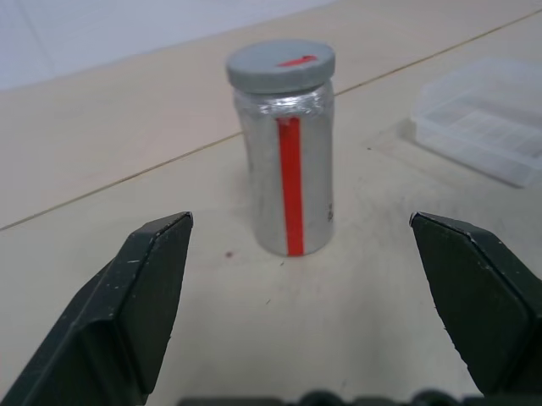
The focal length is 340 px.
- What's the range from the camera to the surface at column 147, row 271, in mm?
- Roughly 69 millimetres
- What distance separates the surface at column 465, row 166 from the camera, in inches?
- Roughly 9.8 inches
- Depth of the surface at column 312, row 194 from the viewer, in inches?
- Roughly 6.8 inches
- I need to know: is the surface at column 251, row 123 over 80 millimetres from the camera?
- Yes
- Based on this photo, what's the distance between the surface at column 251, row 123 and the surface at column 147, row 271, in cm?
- Roughly 9.8 centimetres
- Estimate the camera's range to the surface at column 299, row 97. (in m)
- Roughly 0.143 metres
